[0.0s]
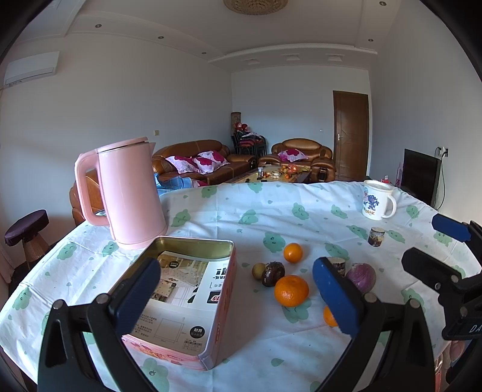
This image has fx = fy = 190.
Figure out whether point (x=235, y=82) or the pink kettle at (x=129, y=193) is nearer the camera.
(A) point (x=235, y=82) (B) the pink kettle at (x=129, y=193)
(B)
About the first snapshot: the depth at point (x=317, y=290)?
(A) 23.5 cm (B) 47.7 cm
(A)
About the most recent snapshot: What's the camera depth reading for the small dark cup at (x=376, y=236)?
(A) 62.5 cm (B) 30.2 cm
(B)
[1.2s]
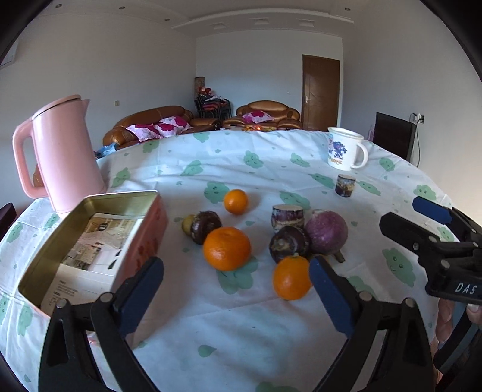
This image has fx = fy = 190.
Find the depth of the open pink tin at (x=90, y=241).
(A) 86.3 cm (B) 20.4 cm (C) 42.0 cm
(B)
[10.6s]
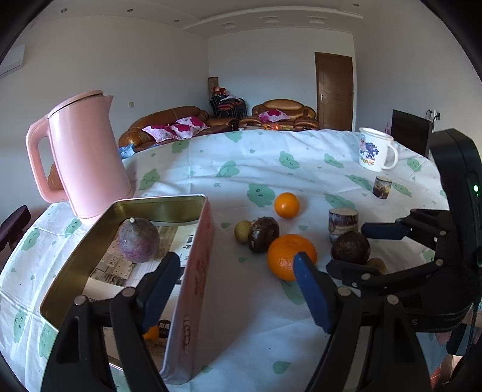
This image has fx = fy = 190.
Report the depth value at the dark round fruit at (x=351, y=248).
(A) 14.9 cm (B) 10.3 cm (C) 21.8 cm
(A)
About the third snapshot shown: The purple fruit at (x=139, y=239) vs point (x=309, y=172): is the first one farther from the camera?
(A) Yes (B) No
(B)
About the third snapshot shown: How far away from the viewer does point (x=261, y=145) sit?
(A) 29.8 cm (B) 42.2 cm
(B)
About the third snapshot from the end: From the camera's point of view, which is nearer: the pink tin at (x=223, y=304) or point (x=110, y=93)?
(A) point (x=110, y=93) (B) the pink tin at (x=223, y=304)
(B)
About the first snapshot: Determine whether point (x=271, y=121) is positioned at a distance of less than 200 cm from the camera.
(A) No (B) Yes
(A)
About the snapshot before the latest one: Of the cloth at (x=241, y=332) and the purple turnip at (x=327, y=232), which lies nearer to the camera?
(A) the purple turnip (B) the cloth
(B)
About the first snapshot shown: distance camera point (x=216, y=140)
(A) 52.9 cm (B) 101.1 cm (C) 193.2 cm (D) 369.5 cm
(D)
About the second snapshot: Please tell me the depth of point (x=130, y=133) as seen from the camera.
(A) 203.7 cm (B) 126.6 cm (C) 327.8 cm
(A)
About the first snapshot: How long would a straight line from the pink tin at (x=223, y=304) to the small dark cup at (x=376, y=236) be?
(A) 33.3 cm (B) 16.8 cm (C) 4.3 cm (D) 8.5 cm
(A)
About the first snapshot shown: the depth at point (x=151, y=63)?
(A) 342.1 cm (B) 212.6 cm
(B)
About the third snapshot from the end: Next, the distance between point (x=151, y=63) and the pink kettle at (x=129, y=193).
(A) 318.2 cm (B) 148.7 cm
(A)
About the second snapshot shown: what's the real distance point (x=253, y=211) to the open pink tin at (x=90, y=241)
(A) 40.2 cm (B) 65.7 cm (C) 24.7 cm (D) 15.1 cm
(C)
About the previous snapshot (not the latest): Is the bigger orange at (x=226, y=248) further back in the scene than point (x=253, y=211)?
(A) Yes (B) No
(B)
